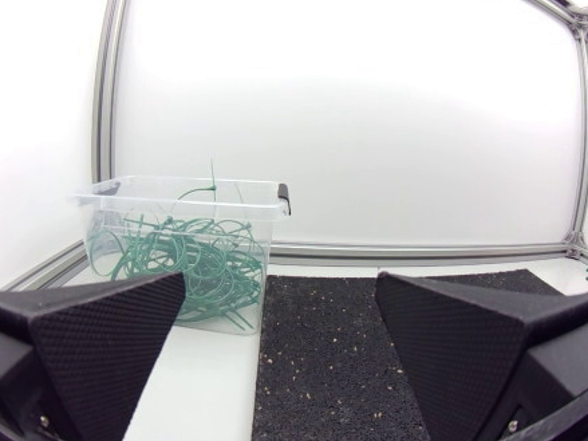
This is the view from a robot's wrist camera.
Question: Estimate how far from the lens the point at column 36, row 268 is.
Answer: approximately 14.2 in

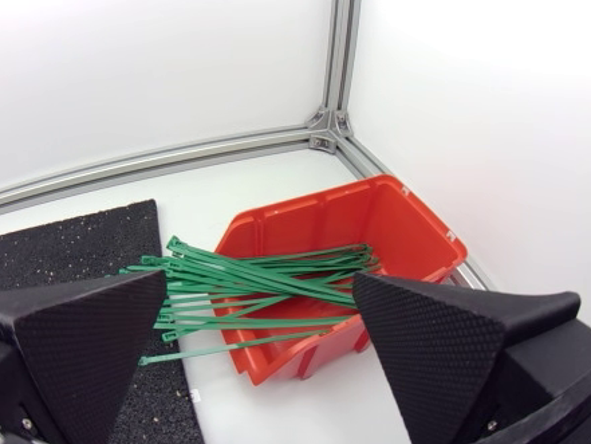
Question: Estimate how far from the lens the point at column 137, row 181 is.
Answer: approximately 19.5 in

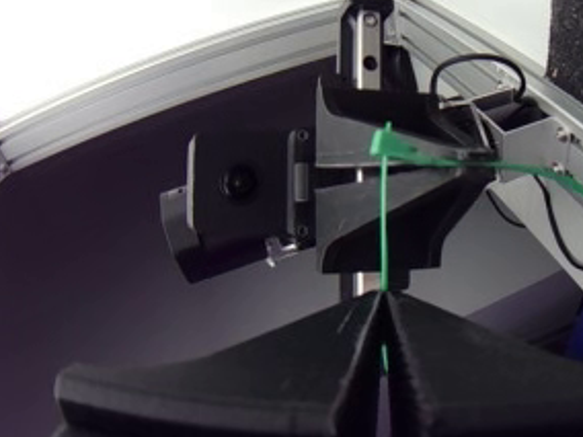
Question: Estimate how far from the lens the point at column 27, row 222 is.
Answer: approximately 68.8 in

